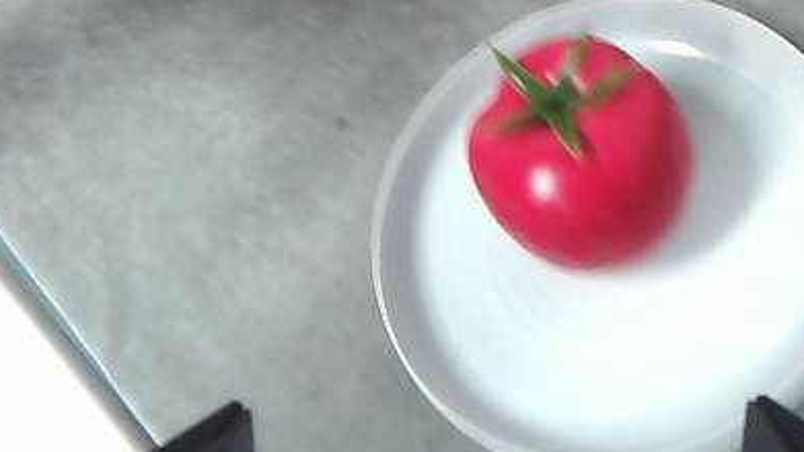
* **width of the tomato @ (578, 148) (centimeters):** 7.7
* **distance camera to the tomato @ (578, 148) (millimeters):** 302
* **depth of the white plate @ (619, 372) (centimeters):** 33.3
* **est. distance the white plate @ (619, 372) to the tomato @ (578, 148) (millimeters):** 86
